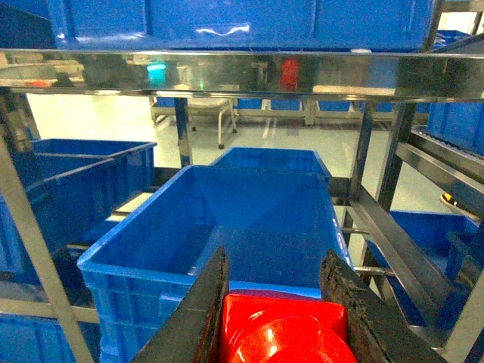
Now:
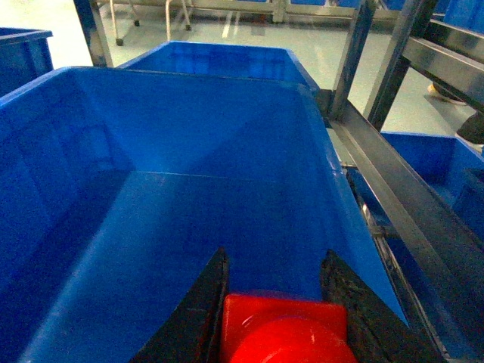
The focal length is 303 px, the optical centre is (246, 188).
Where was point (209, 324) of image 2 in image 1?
on the gripper
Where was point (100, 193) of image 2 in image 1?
[196, 238]
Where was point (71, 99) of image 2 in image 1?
[188, 183]
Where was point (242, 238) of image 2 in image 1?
[284, 264]
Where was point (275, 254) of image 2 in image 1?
[304, 272]
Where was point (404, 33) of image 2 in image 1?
[393, 139]
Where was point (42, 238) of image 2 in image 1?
[170, 258]
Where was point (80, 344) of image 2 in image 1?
hidden
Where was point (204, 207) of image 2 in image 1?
[260, 247]
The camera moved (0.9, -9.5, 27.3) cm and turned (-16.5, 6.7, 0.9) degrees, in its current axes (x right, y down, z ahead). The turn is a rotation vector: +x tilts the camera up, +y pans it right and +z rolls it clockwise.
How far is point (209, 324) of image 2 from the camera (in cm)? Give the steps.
Same point in image 1: it moves with the camera, so can't triangulate
Estimated depth ≈ 6.7 cm
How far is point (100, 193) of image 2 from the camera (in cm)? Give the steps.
Same point in image 1: (196, 238)
Lens distortion: small
Without the rotation = (196, 238) rotated by (16.5, -6.7, -0.9) degrees = (159, 151)
Disparity in x = 159 - 100 = 59 px
Pixels from centre = 159 - 246 = -87 px
Depth = (focal length · move right - pixels from centre · move ahead) / disparity = (303 · 0.9 - (-87) · 27.3) / 59 = (272.7 - (-2375.1)) / 59 = 2647.8 / 59 = 44.9 cm
